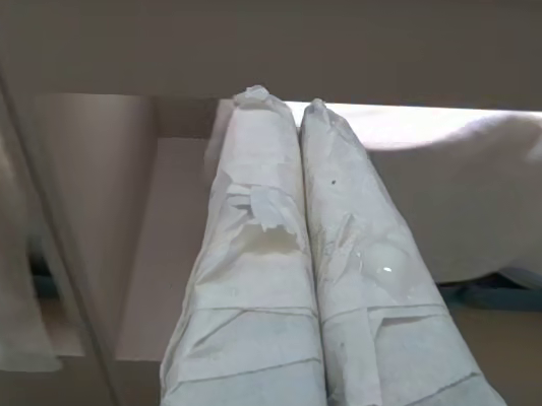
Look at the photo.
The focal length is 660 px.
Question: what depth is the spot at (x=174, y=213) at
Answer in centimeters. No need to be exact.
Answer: Approximately 85 cm.

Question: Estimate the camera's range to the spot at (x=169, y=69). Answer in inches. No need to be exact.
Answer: Approximately 16 in.

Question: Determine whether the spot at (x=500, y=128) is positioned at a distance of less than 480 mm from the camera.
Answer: Nope.

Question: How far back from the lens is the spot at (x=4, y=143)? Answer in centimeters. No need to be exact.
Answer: Approximately 46 cm.

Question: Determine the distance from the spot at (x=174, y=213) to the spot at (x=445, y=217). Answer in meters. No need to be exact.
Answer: Approximately 0.35 m.

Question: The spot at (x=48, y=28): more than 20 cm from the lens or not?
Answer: Yep.

